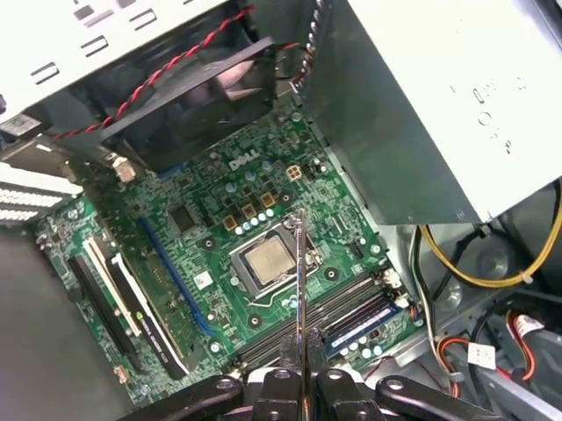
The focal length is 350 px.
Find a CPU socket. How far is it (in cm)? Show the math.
Position in the image: (264, 262)
Opposite edges: (256, 237), (281, 285)
Size in pixels = √((281 - 256)² + (285 - 237)²) = 54 px
Real size ≈ 4.5 cm
Distance from the camera = focal length × real size / size in pixels = 350 × 4.5 / 54 = 29.2 cm
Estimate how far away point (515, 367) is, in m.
0.295
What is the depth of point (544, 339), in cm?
23.4
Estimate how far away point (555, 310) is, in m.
0.251
